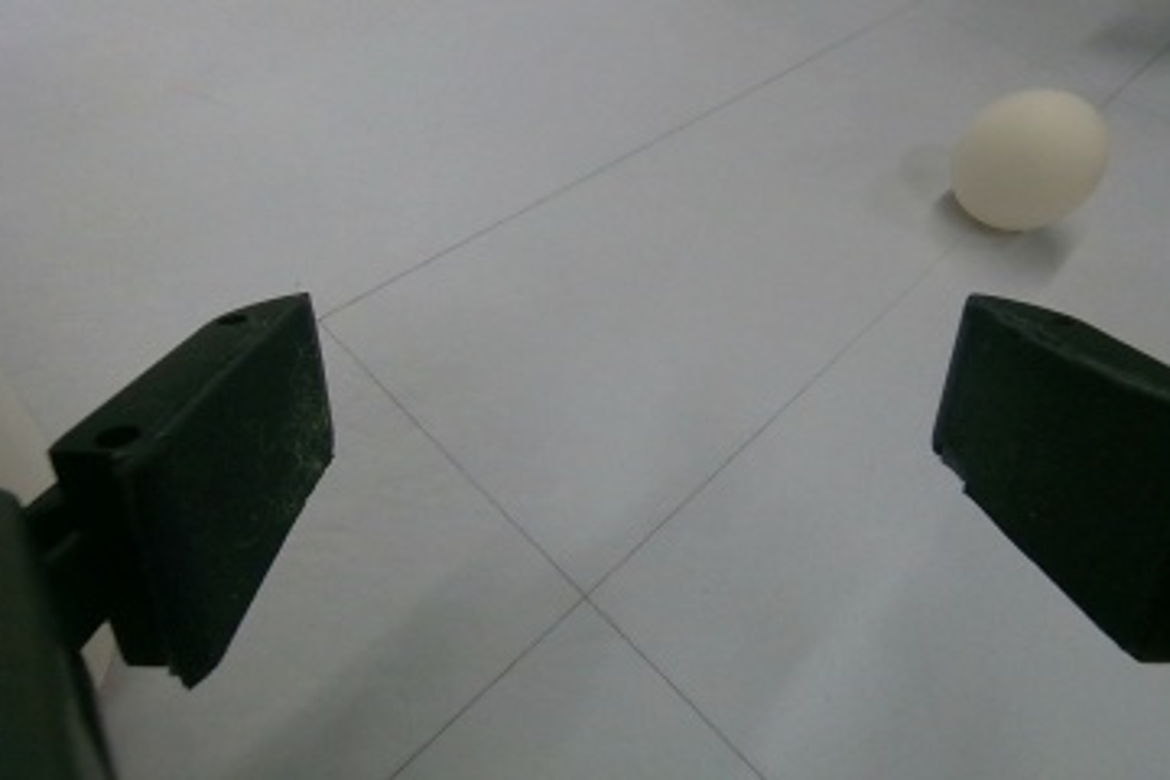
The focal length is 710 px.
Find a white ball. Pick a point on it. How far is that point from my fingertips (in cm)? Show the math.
Where the fingertips would meet: at (618, 359), depth ≈ 10.8 cm
White ball: at (1031, 154), depth ≈ 19.5 cm
Forward = object depth - fingertip depth = 19.5 - 10.8 = 8.7 cm
Right of the fingertips ≈ 11.9 cm
Down from the fingertips ≈ -6.1 cm
Total distance = sqrt(forward^2 + right^2 + down^2) = sqrt(8.7^2 + 11.9^2 + (-6.1)^2) = 16.0 cm
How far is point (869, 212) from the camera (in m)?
0.22
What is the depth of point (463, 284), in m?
0.18
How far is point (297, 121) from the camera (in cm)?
21.5
